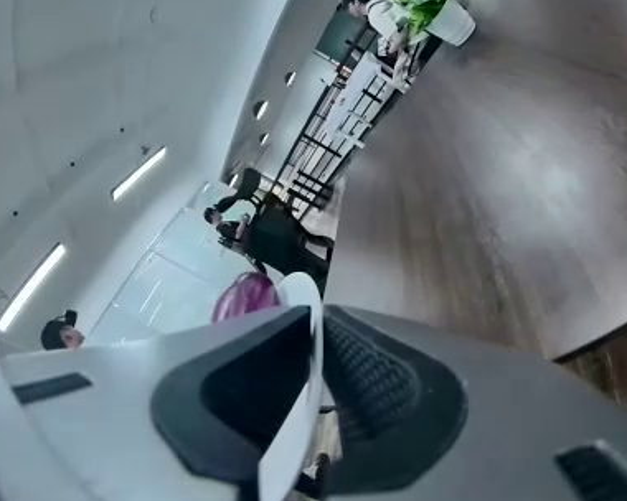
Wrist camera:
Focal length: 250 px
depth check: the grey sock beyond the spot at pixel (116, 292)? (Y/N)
There isn't a grey sock in this view.
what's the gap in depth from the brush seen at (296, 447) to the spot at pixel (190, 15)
No brush in view, so I can't say.
Is the spot at pixel (479, 243) more than 0.54 m from where the picture was taken? (Y/N)
N.
How much distance lies between the spot at pixel (485, 216) and the spot at pixel (317, 187), point to point?
Measured in 3D, the distance from the spot at pixel (485, 216) to the spot at pixel (317, 187) is 4.24 m.
Find an eggplant. Give the pixel, then the depth in meters.
(241, 299), 0.15 m
